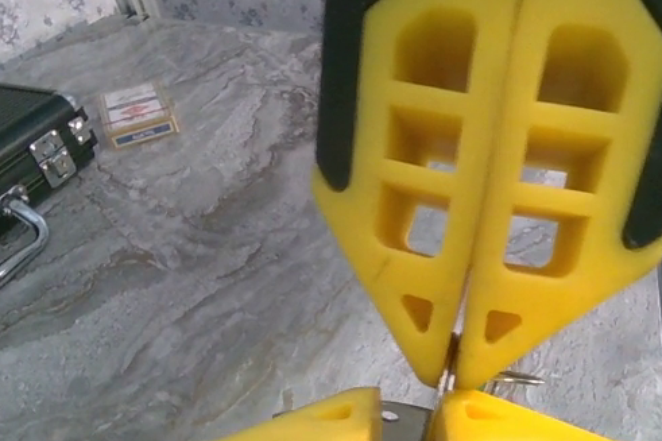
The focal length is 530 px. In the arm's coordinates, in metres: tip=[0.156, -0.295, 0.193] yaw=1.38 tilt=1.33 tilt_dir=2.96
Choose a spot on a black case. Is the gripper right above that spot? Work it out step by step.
Black case: at (0, 150)
Where the gripper would land: (405, 415)
Offset right in the image ≈ -0.294 m
Offset up in the image ≈ 0.270 m
Image right, in the arm's axes = (cos(yaw), sin(yaw)) = (cos(1.38), sin(1.38)) = (0.190, 0.982)
Image up, in the arm's axes = (-sin(yaw), cos(yaw)) = (-0.982, 0.190)
Move = offset right * image right + offset up * image up = -0.294 * (0.190, 0.982) + 0.270 * (-0.982, 0.190) = (-0.321, -0.237) m
Target = tip + move = (0.156, -0.295) + (-0.321, -0.237) = (-0.165, -0.532) m
Distance to move = sqrt((-0.321)^2 + (-0.237)^2) = 0.399 m
Lined up (within 0.02 m)? 0.399 >= 0.02, so no
